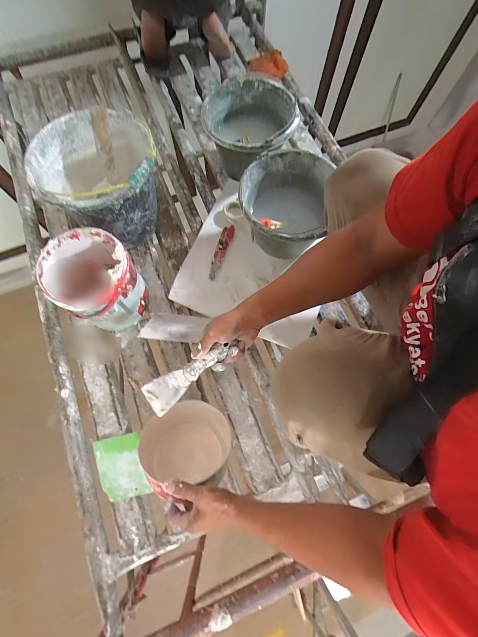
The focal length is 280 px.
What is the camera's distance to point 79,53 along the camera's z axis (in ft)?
3.265

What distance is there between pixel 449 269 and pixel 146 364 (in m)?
0.627

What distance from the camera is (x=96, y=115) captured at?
0.619 metres

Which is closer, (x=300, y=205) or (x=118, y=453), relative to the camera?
(x=118, y=453)

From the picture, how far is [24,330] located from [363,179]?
8.816 ft

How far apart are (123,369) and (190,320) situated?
0.202m

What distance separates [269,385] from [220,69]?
41.82 inches

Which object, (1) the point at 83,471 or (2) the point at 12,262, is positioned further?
(2) the point at 12,262

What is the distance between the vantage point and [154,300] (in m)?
0.749

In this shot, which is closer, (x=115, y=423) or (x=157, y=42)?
(x=115, y=423)

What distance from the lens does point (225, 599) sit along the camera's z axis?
0.553 m

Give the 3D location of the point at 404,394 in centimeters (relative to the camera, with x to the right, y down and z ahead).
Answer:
(17.6, 8.1, 29.8)

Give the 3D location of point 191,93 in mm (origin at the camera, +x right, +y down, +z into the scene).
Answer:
(-159, -748, 928)

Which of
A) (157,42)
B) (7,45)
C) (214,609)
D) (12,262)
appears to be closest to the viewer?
(214,609)

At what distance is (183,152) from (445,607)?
1053 millimetres

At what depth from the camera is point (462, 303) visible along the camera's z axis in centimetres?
21.3

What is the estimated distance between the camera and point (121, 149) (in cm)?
68.1

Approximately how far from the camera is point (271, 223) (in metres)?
0.682

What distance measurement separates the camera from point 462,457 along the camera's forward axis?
20.8cm

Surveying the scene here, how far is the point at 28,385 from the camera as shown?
220.7cm

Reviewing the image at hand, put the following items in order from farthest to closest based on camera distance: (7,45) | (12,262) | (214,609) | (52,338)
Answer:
(12,262) → (7,45) → (52,338) → (214,609)

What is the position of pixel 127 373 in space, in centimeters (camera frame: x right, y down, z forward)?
(-27.1, 13.5, 68.1)

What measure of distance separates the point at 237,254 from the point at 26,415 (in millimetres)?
2333
